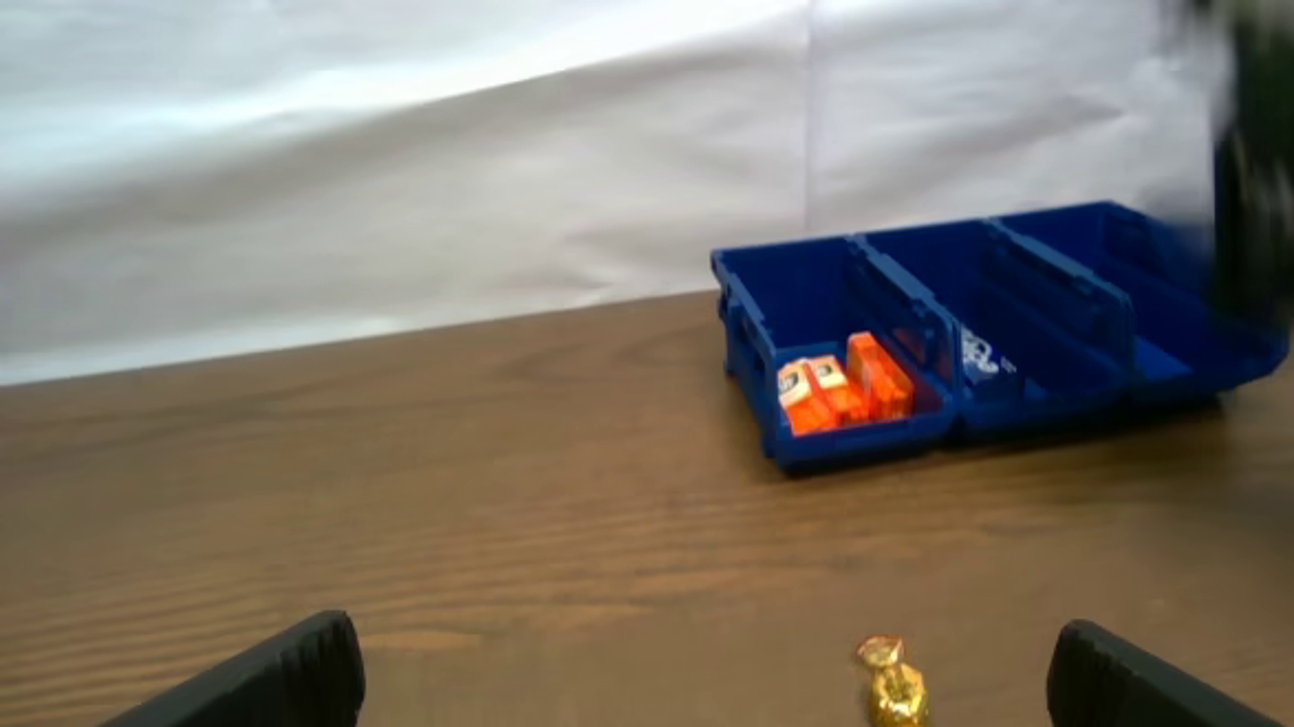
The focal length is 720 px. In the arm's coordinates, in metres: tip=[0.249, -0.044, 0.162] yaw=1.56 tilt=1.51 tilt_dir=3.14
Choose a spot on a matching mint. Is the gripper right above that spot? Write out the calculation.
Matching mint: pixel (984, 351)
Spot straight below the gripper: below the image
Error right in the image ≈ 0.152 m
Error up in the image ≈ 0.344 m
Image right, in the arm's axes = (cos(yaw), sin(yaw)) = (cos(1.56), sin(1.56)) = (0.011, 1.000)
Image up, in the arm's axes = (-sin(yaw), cos(yaw)) = (-1.000, 0.011)
Move = error right * image right + error up * image up = 0.152 * (0.011, 1.000) + 0.344 * (-1.000, 0.011) = (-0.342, 0.156) m
Goal = tip + move = (0.249, -0.044) + (-0.342, 0.156) = (-0.093, 0.112) m
Length of the move = sqrt((-0.342)^2 + 0.156^2) = 0.376 m
Lined up (within 0.02 m)? 0.376 >= 0.02, so no
